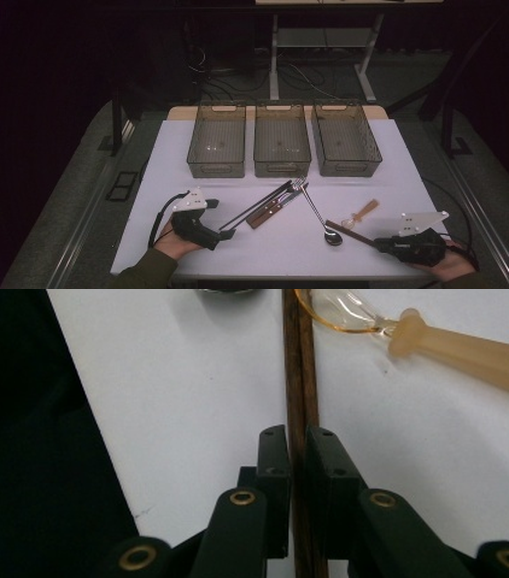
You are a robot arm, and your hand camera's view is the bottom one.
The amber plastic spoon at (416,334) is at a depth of 13 cm.
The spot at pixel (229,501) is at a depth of 7 cm.
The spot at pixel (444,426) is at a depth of 12 cm.
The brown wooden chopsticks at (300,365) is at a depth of 13 cm.
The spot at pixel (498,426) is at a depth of 12 cm.
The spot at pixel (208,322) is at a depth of 15 cm.
